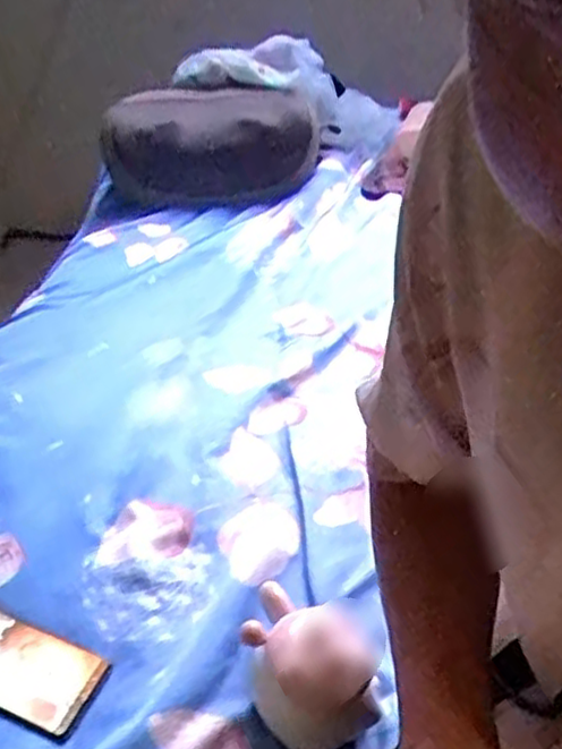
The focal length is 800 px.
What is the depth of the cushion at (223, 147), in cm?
132.5
